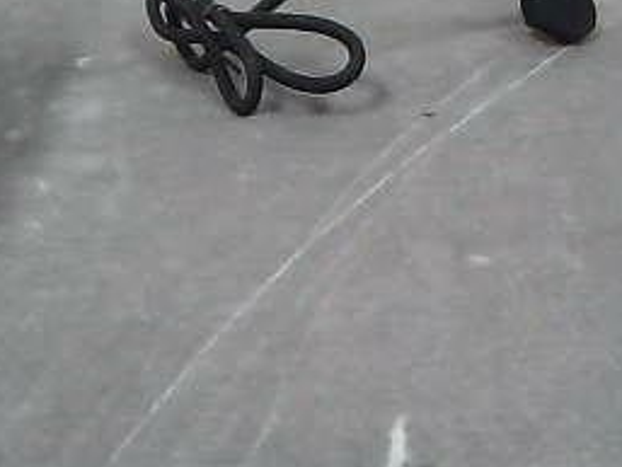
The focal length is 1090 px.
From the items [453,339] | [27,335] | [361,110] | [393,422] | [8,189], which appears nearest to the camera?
[393,422]

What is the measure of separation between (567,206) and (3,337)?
206mm

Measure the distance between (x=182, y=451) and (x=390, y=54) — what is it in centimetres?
29.5

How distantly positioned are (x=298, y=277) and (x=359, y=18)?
255 mm

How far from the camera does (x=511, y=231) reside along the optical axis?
39.4 centimetres

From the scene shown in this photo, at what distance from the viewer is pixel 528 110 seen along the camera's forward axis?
0.481m

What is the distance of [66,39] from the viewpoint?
597 millimetres

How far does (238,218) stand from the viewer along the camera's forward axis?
1.372 feet

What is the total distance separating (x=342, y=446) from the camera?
0.994 ft

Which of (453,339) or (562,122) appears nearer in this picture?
(453,339)

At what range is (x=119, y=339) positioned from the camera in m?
0.356

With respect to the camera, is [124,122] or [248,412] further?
[124,122]

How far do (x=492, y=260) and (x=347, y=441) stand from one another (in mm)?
104

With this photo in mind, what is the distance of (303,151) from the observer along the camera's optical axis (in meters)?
0.464

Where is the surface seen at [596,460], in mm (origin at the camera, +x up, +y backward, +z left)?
(-62, -288, -77)

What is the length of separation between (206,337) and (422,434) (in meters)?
0.084

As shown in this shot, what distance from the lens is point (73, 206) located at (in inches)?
17.25

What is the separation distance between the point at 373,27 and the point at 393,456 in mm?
343

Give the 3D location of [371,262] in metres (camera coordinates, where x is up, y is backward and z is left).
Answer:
(-0.010, -0.384, -0.021)

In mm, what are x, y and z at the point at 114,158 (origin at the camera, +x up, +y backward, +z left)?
(32, -472, 83)

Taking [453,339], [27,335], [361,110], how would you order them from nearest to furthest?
1. [453,339]
2. [27,335]
3. [361,110]

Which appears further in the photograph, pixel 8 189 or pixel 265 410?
pixel 8 189

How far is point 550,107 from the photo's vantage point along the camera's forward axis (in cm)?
48.2
